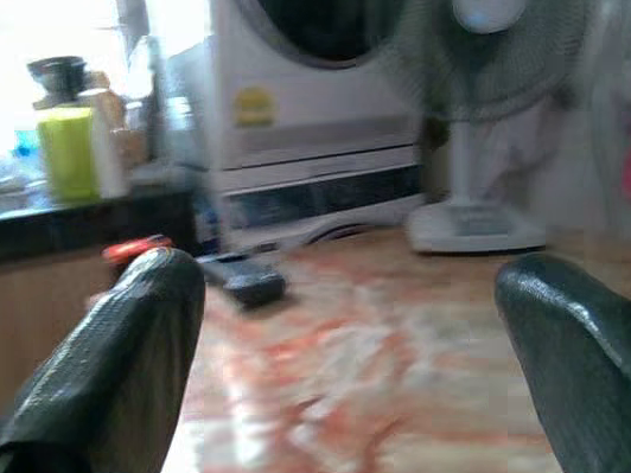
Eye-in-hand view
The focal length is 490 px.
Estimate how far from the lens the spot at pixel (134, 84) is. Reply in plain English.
Estimated at 1205 mm.
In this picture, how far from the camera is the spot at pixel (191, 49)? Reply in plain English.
The depth is 1078 mm.
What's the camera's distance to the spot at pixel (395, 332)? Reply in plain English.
Estimated at 562 mm.
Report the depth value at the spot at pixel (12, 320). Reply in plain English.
Estimated at 1035 mm.
